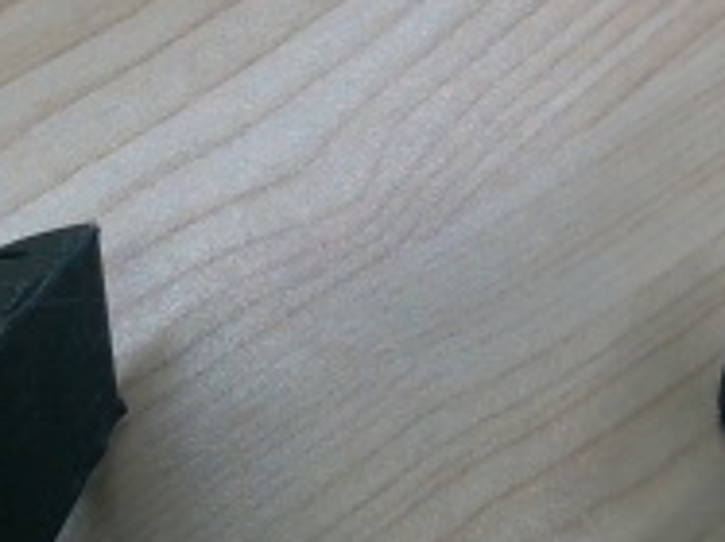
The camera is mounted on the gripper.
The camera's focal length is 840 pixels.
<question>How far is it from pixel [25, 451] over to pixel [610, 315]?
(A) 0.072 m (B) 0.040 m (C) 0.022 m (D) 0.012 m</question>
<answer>A</answer>
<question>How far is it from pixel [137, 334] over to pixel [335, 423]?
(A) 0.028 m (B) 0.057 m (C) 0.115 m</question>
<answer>A</answer>
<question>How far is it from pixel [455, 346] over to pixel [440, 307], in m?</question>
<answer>0.006 m</answer>
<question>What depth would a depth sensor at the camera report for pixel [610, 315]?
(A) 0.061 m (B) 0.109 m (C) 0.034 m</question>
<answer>B</answer>
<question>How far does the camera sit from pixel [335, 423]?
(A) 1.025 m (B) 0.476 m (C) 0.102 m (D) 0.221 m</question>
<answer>C</answer>
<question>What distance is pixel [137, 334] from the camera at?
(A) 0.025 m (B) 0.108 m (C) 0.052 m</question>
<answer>B</answer>
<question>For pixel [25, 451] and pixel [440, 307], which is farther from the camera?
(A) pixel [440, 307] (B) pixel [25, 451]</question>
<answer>A</answer>
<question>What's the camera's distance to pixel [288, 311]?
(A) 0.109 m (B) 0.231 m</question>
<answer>A</answer>
